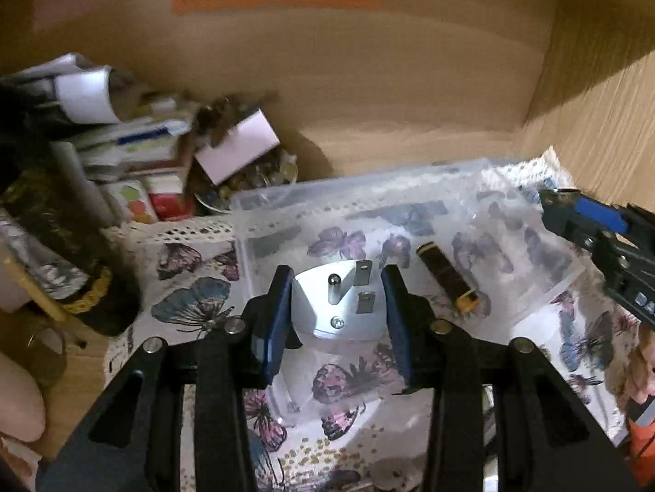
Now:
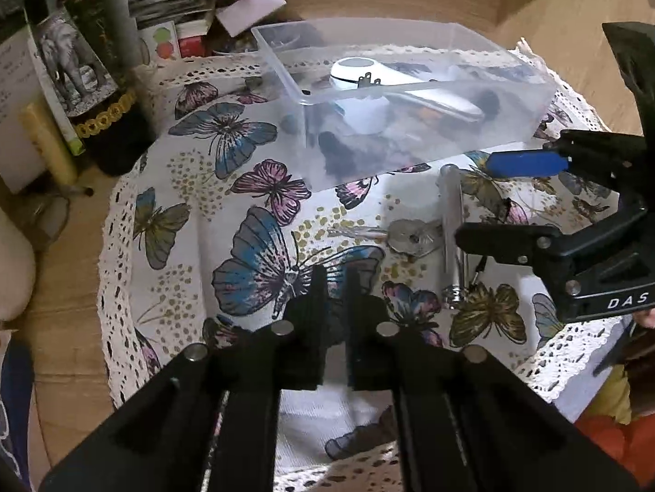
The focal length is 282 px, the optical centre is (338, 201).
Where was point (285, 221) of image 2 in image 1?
[273, 448]
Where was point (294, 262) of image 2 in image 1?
[280, 480]
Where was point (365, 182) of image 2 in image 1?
[351, 411]
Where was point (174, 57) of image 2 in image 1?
[149, 215]
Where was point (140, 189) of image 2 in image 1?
hidden
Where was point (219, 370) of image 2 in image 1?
on the gripper
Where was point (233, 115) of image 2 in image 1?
[217, 301]
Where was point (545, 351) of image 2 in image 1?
out of view
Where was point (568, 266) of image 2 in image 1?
moved
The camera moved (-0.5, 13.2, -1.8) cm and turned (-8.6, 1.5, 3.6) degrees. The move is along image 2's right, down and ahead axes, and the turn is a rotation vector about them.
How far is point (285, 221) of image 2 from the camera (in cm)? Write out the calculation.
Match in image 1: (273, 448)
Lens distortion: too large to triangulate
Depth ≈ 17.0 cm
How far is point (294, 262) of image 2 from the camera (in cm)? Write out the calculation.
Match in image 1: (280, 480)
Lens distortion: too large to triangulate
Depth ≈ 15.4 cm
